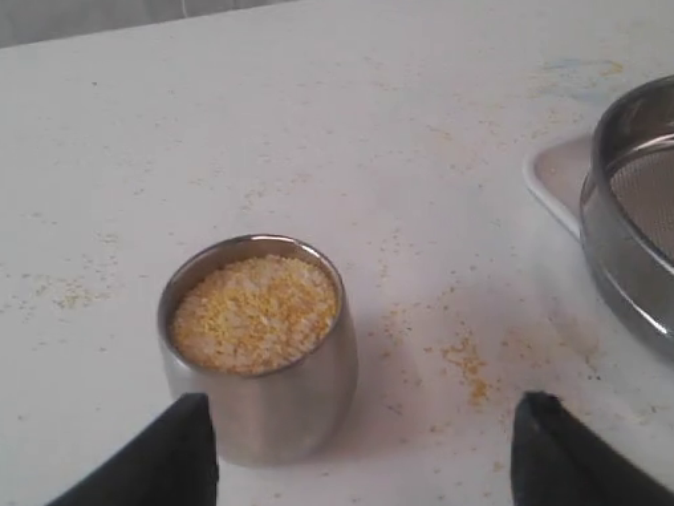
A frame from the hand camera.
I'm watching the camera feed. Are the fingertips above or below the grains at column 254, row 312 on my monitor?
below
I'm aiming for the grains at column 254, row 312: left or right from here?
left
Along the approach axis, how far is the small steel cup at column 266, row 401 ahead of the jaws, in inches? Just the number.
3.7
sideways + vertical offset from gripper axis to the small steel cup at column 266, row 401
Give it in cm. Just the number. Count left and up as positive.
3.2, -5.1
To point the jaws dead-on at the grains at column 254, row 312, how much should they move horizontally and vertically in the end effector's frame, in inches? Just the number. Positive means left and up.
1.5, -1.1
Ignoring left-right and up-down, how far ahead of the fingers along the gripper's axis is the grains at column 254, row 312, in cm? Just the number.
11.4
